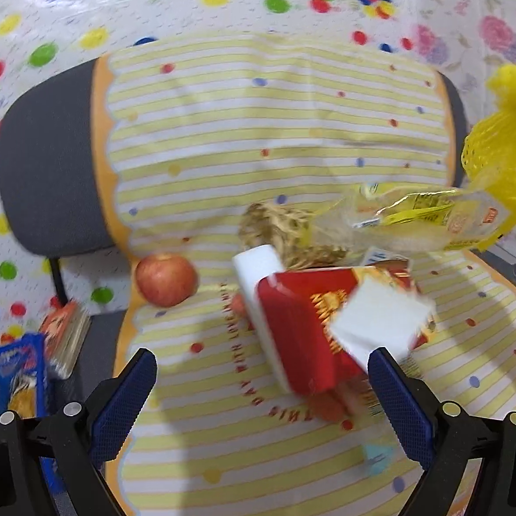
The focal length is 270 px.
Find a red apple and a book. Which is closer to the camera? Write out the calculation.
Red apple: at (166, 279), depth ~ 31.4 cm
Book: at (66, 334), depth ~ 25.6 cm
Compare the depths: 25.6 < 31.4
Closer: book
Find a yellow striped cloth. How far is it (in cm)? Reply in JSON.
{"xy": [224, 438], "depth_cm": 18.7}
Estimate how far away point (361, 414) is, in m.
0.186
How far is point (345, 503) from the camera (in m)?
0.133
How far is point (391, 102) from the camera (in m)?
0.324
